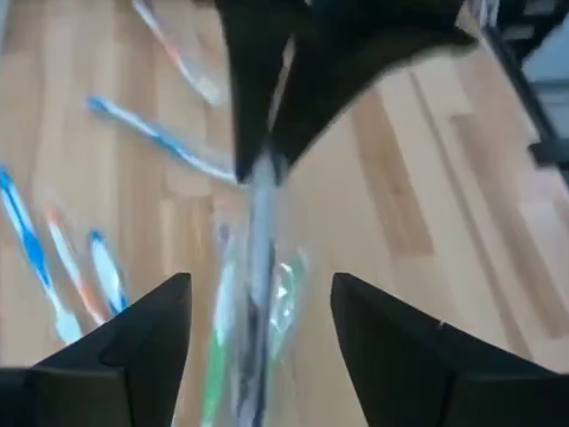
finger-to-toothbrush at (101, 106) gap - 0.320 metres
